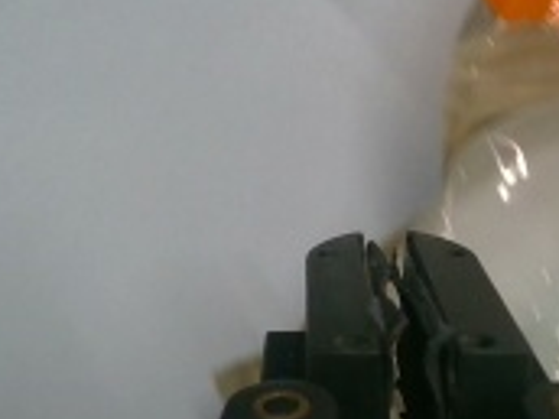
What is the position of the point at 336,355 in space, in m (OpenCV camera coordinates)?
(0.006, 0.016, 0.076)

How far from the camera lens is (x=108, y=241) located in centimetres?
16.6

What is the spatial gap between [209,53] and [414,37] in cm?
5.5

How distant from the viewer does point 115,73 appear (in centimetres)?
19.1

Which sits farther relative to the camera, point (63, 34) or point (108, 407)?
point (63, 34)

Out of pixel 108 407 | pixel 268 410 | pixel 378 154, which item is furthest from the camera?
pixel 378 154

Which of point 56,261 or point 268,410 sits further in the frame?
point 56,261

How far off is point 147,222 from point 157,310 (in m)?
0.023

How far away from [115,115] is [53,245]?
38 mm

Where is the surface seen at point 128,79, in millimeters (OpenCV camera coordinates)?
(-39, -34, 189)

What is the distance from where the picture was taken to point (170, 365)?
0.495 feet

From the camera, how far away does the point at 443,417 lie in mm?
73

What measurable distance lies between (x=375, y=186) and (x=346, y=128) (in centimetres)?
1.8

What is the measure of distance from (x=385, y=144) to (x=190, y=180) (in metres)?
0.049

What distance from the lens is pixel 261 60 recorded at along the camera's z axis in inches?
7.52

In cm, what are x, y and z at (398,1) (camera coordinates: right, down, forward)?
(3.3, -5.8, 19.9)

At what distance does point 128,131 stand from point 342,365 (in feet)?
0.393

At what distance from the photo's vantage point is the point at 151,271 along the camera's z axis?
162 mm

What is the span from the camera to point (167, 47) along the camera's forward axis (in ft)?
0.638

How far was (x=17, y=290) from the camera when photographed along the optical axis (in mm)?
161

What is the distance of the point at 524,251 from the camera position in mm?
130

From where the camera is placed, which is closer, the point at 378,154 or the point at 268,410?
the point at 268,410

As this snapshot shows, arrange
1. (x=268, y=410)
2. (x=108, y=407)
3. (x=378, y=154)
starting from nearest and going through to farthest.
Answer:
1. (x=268, y=410)
2. (x=108, y=407)
3. (x=378, y=154)
